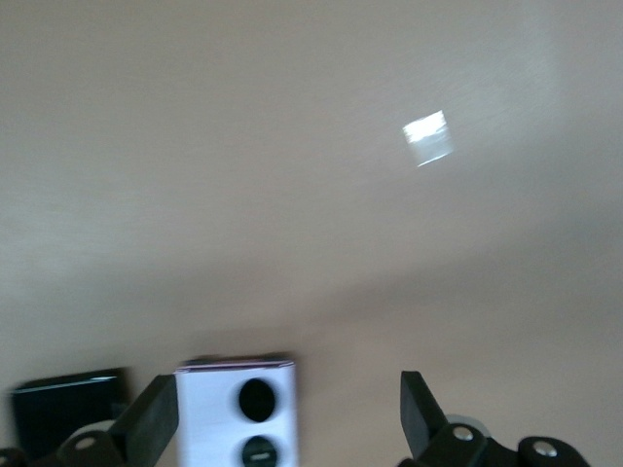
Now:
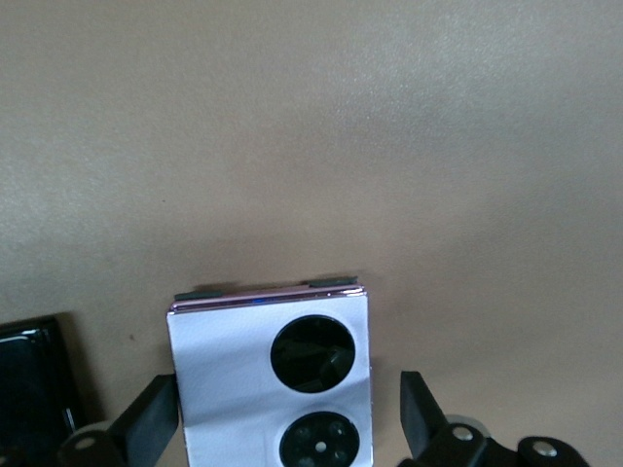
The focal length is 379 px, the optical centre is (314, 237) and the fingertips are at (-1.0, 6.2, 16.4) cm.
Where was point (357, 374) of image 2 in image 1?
[282, 413]
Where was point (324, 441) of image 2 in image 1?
[266, 452]
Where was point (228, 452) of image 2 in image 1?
[207, 455]
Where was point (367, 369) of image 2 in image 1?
[289, 411]
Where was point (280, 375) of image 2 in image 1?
[239, 411]
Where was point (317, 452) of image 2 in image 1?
[260, 459]
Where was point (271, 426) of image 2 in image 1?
[233, 441]
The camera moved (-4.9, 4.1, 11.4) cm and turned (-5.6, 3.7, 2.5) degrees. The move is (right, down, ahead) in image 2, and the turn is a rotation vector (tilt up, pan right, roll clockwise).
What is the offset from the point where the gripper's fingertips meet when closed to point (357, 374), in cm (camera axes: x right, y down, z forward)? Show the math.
Same point in image 1: (282, 413)
Lens distortion: small
Corrected for the turn = (282, 413) rotated by (5.6, -3.7, -2.5) degrees = (266, 372)
Parallax in x = 266 - 357 = -91 px
Pixels from centre = 266 - 314 = -48 px
Depth = (focal length * move right - pixels from centre * move ahead) / parallax = (379 * (-4.9) - (-48) * 11.4) / (-91) = (-1857.1 - (-547.2)) / (-91) = -1309.9 / (-91) = 14.4 cm
Right of the camera = (x - centre x) * depth / focal length = (357 - 314) * 14.4 / 379 = 1.6 cm
Down from the camera = (y - centre y) * depth / focal length = (374 - 237) * 14.4 / 379 = 5.2 cm
From the fingertips = (right, down, depth) - fingertips = (1.6, 5.2, 14.4) - (-1.0, 6.2, 16.4) = (2.6, -1.0, -2.0) cm
Between the fingers? maybe
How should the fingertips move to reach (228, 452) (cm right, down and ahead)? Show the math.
Same point in image 1: (207, 455)
Lens distortion: small
Corrected for the turn = (207, 455) rotated by (5.6, -3.7, -2.5) degrees = (195, 417)
Parallax in y = 417 - 452 = -35 px
Pixels from centre = 417 - 237 = 180 px
Depth = (focal length * move down - pixels from centre * move ahead) / parallax = (379 * 4.1 - 180 * 11.4) / (-35) = (1553.9 - 2052) / (-35) = -498.1 / (-35) = 14.2 cm
Right of the camera = (x - centre x) * depth / focal length = (228 - 314) * 14.2 / 379 = -3.2 cm
Down from the camera = (y - centre y) * depth / focal length = (452 - 237) * 14.2 / 379 = 8.1 cm
From the fingertips = (right, down, depth) - fingertips = (-3.2, 8.1, 14.2) - (-1.0, 6.2, 16.4) = (-2.2, 1.9, -2.2) cm
Between the fingers? maybe
